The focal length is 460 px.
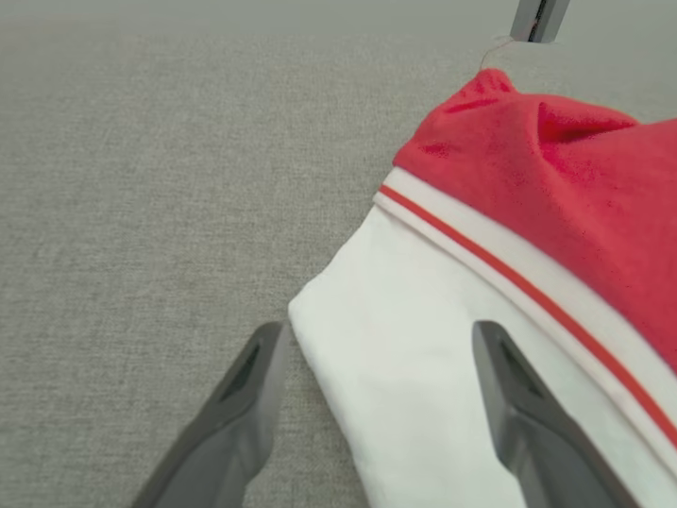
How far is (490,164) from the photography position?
16.1cm

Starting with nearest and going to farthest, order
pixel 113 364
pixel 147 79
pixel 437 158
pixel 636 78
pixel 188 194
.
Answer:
pixel 113 364 → pixel 437 158 → pixel 188 194 → pixel 147 79 → pixel 636 78

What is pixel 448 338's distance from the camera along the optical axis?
0.145 m

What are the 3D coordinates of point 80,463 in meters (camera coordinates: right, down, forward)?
(-0.071, 0.058, 0.129)

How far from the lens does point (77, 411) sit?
139 mm

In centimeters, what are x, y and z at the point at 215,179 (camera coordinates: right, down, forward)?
(-5.1, -3.1, 20.8)

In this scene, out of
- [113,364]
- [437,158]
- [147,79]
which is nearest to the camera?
[113,364]

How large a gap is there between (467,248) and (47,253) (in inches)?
5.99

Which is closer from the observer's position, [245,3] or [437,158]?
[437,158]

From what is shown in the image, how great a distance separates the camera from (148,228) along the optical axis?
0.188 meters

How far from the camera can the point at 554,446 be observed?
0.221 ft

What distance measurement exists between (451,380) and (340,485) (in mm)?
45

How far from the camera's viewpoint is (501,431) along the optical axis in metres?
0.078

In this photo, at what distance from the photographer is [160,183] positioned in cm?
20.6

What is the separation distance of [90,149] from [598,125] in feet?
0.705

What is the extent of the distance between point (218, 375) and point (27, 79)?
225 mm

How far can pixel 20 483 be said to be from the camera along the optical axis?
0.126 m

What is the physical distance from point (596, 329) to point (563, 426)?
0.213 feet

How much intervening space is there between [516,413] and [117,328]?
0.432 ft

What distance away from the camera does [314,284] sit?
0.164m

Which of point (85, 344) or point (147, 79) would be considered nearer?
point (85, 344)

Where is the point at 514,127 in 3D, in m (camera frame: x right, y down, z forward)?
(0.061, -0.044, 0.159)

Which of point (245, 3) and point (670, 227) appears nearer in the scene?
point (670, 227)
